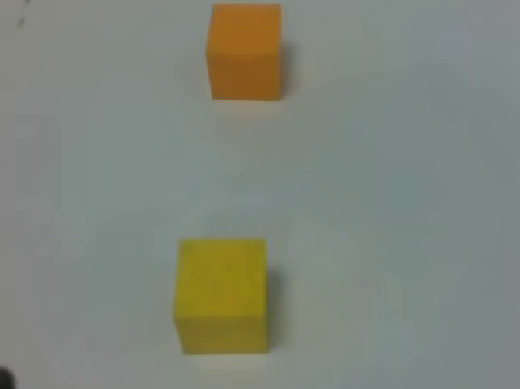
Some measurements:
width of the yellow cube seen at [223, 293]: 4cm
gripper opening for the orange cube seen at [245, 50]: 4cm
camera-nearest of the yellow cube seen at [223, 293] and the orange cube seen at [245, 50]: the yellow cube
